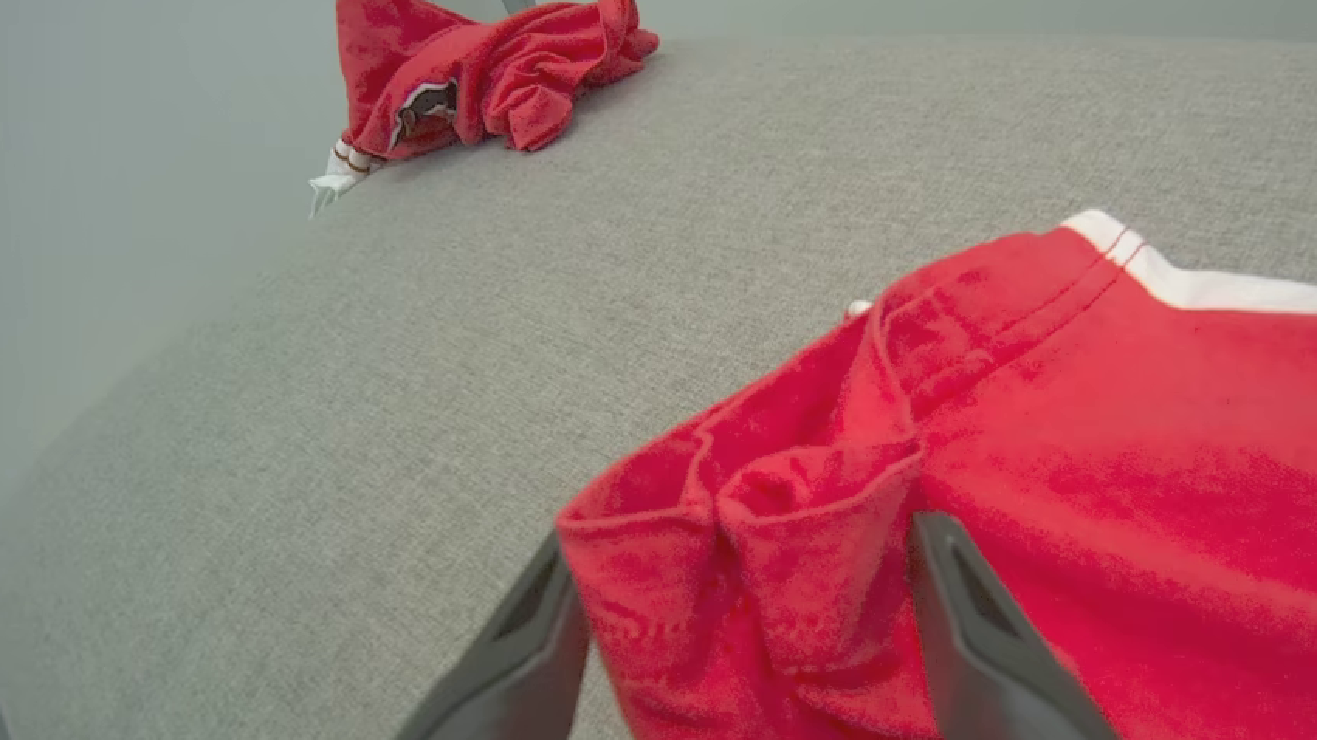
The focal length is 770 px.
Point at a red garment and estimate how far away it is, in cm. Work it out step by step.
Location: (454, 81)
Edges: (341, 64), (642, 64)
Apparent size = 642 - 341 = 301 px
Real size ~ 15.8 cm
Distance from the camera = focal length * real size / apparent size = 770 * 15.8 / 301 = 40.4 cm
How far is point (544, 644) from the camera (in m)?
0.083
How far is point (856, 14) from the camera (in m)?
0.682
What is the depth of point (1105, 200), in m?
0.228
